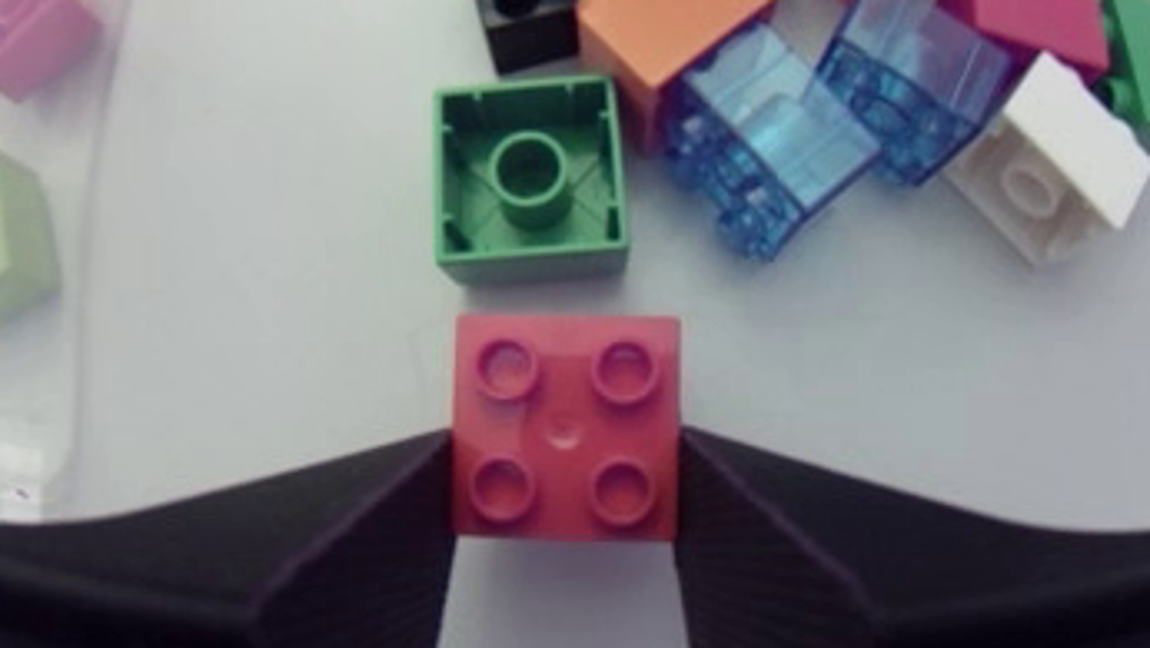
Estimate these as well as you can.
Edge to edge, how wide is the red brick at x=566, y=423? Measure in cm. Round it. Just the number. Answer: 3
Order the dark green brick at x=530, y=177 and the red brick at x=566, y=423 by distance to the camera: which is closest? Answer: red brick
